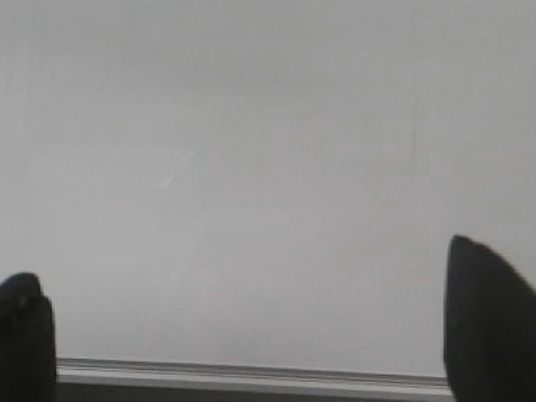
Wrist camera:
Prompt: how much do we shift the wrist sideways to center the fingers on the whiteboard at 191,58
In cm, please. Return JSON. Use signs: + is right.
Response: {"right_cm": -2.7}

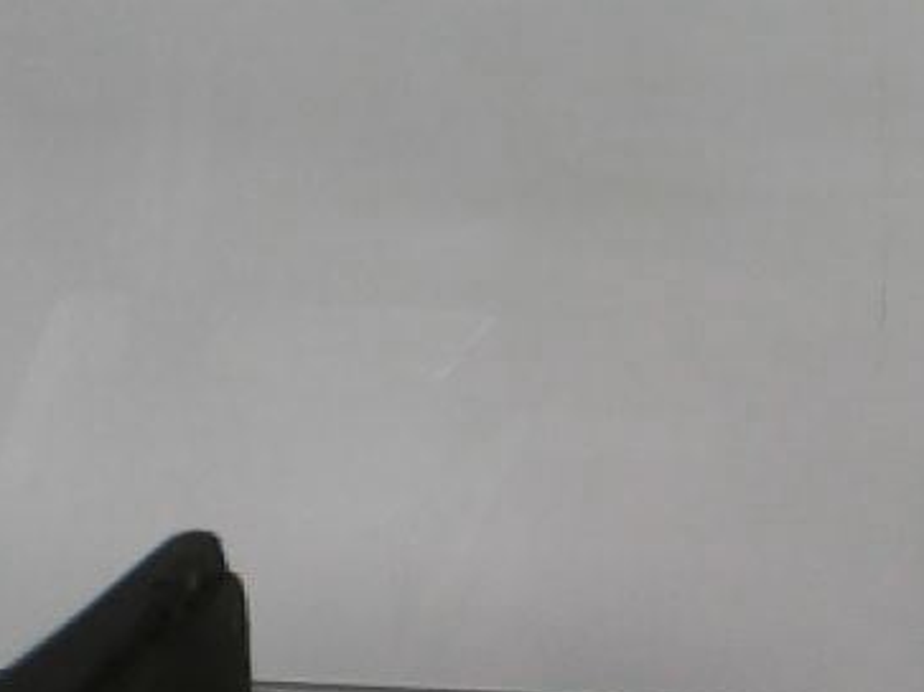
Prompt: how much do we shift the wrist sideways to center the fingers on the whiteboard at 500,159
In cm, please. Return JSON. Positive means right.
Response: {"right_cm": -2.4}

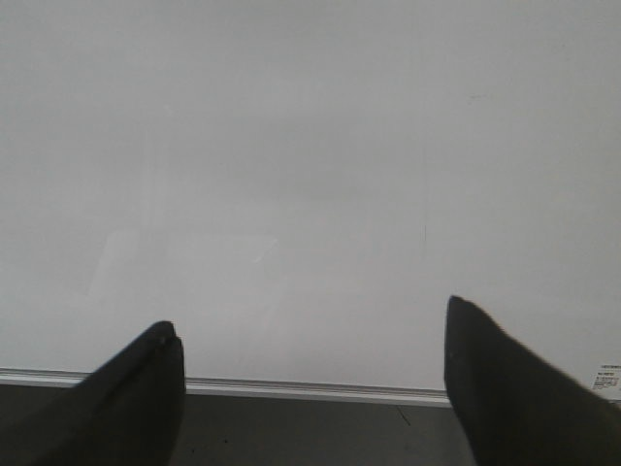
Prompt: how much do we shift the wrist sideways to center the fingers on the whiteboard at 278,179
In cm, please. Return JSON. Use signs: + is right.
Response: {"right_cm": -2.4}

